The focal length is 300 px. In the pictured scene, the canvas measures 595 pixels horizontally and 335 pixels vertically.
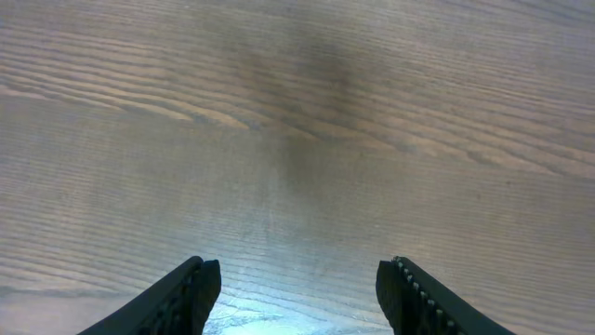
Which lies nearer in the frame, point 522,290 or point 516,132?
point 522,290

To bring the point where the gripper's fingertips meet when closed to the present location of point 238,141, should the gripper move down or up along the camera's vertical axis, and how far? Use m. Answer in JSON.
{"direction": "up", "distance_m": 0.062}

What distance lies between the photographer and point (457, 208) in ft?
1.058

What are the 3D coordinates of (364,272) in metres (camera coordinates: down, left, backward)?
(0.106, -0.066, -0.307)

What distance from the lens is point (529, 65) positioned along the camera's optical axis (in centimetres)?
35.7

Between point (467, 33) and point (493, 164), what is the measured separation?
161 mm

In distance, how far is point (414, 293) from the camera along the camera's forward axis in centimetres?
8.1

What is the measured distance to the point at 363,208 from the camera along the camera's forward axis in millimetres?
318

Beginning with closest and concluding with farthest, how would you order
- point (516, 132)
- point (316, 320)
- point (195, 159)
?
point (316, 320) → point (195, 159) → point (516, 132)

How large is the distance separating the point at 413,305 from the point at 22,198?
384 mm

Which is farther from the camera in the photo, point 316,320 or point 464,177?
point 464,177

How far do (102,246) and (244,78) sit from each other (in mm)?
227

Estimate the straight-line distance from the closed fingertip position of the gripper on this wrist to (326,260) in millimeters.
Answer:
222

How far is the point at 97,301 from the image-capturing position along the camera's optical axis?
290 mm

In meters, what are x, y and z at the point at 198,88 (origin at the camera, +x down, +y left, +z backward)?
(-0.088, 0.112, -0.334)

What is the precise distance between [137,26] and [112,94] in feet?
0.282

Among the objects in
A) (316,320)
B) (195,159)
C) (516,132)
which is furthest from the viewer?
(516,132)

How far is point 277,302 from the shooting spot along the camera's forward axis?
0.977 ft

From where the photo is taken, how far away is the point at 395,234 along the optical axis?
1.033ft

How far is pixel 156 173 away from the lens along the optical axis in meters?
0.315

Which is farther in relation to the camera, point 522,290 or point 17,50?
point 17,50

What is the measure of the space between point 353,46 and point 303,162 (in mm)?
150

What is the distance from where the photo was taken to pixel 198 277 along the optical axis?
9.4cm

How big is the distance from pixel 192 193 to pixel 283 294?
0.138 m

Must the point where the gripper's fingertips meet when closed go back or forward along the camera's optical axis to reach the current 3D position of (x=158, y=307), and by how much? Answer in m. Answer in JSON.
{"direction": "back", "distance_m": 0.028}

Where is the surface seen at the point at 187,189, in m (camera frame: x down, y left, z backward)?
(0.022, 0.117, -0.314)

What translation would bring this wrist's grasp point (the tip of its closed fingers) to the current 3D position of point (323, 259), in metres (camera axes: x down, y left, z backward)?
(0.059, -0.025, -0.212)
